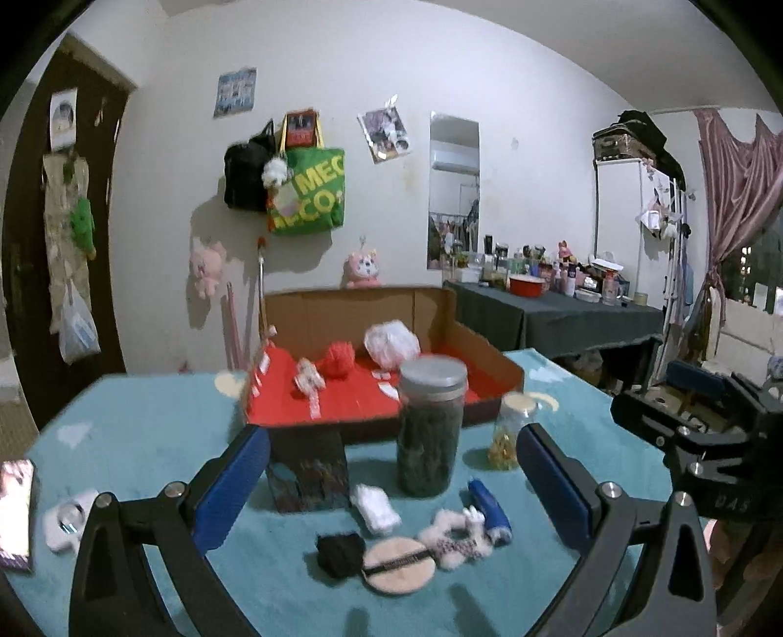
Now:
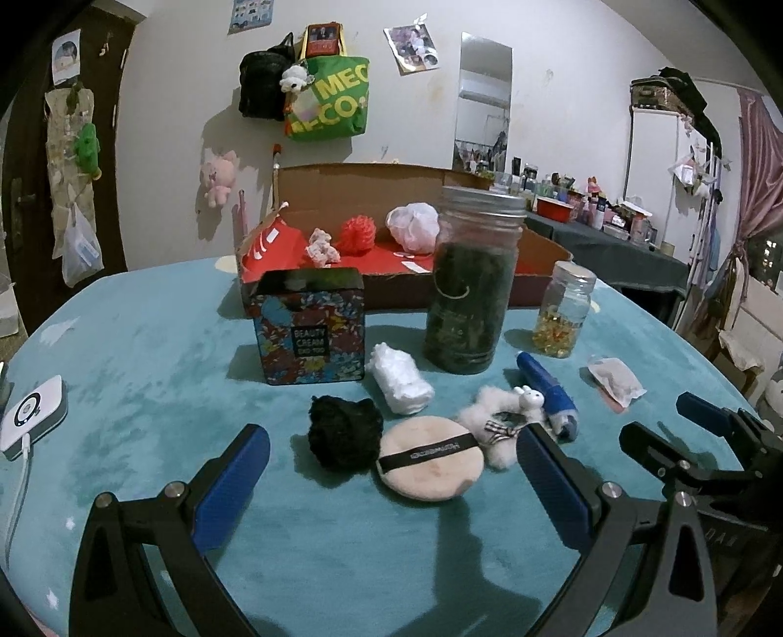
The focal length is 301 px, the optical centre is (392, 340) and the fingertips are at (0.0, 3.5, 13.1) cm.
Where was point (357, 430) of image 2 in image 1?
[349, 555]
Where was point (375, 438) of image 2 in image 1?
[361, 557]
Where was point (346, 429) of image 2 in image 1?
[341, 556]
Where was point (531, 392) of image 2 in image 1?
[475, 513]
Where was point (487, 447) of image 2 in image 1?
[438, 557]
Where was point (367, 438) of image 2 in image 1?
[355, 558]
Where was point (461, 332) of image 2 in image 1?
[422, 467]
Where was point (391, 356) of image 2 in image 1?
[369, 494]
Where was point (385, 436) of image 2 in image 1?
[367, 553]
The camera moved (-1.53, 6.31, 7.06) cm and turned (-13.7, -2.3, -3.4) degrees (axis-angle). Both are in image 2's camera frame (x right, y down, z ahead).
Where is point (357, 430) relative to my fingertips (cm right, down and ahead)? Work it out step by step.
Same point in image 1: (349, 555)
Lens distortion: too large to triangulate
Depth by eye ≈ 12.6 cm
Right of the camera = (x - centre x) · depth / focal length = (357 - 392) · 12.6 / 301 = -1.5 cm
Down from the camera = (y - centre y) · depth / focal length = (430 - 340) · 12.6 / 301 = 3.8 cm
Offset = (right, down, depth) - fingertips = (-1.5, 3.8, 12.6) - (0.0, 3.5, 13.1) = (-1.5, 0.3, -0.5) cm
Between the fingers? yes
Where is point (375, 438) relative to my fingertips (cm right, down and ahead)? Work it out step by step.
Same point in image 1: (361, 557)
Lens distortion: too large to triangulate
Depth by eye ≈ 13.6 cm
Right of the camera ≈ -0.8 cm
Down from the camera ≈ 4.6 cm
Offset = (right, down, depth) - fingertips = (-0.8, 4.6, 13.6) - (0.0, 3.5, 13.1) = (-0.8, 1.1, 0.5) cm
Between the fingers? maybe
